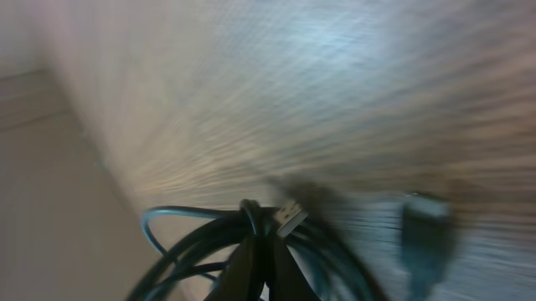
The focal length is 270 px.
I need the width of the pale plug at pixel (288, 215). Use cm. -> 1.2 cm
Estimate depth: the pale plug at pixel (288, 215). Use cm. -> 10.6 cm
